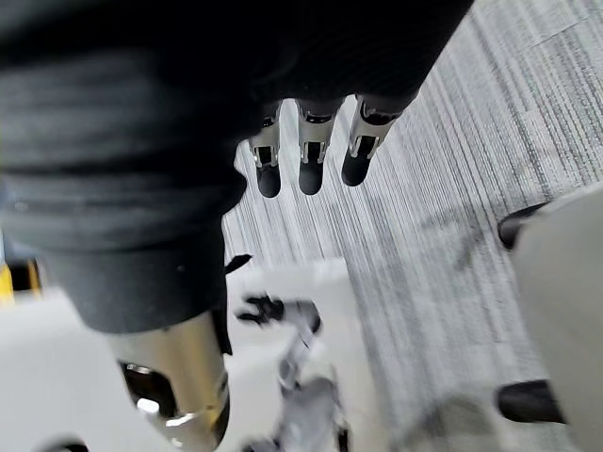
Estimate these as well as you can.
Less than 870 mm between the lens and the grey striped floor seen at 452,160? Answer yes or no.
yes
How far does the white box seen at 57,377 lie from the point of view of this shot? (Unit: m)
Approximately 0.237 m.
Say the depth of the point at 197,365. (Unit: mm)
Maybe 83 mm.
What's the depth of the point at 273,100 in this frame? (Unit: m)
It's 0.061 m away.
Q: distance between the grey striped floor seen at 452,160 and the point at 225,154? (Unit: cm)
Straight line: 59.3 cm.
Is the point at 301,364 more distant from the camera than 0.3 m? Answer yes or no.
yes
